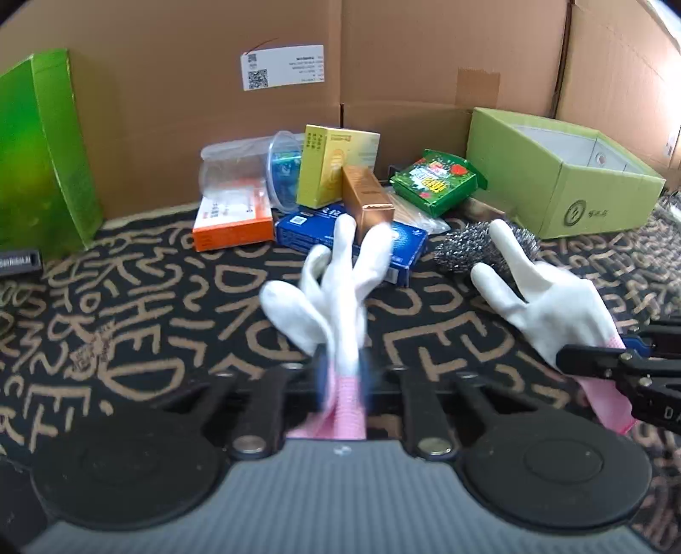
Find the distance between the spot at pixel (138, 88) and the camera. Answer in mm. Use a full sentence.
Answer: The z-distance from the camera to the spot at pixel (138, 88) is 219 mm.
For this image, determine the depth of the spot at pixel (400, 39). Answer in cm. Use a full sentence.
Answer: Measured from the camera, the spot at pixel (400, 39) is 25.7 cm away.
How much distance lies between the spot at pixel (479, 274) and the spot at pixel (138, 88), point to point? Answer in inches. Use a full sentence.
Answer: The spot at pixel (479, 274) and the spot at pixel (138, 88) are 13.4 in apart.
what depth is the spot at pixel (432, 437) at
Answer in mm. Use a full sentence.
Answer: The range from the camera to the spot at pixel (432, 437) is 61 mm.
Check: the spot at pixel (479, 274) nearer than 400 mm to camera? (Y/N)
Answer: Y
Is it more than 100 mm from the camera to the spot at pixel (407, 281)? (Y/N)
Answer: Y
